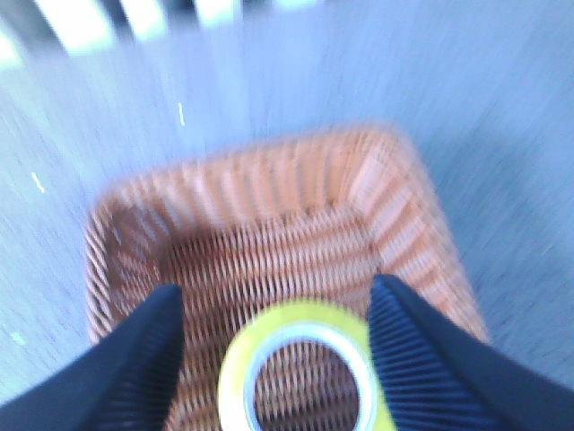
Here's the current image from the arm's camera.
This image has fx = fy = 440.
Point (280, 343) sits 28.8 cm from the camera.
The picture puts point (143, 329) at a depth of 7.4 cm.
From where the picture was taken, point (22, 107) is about 44.4 cm away.
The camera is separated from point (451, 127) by 41.6 cm.
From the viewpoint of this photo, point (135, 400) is 6.8 cm away.
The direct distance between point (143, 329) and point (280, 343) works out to 22.7 cm.
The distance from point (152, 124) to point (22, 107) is 13.6 cm.
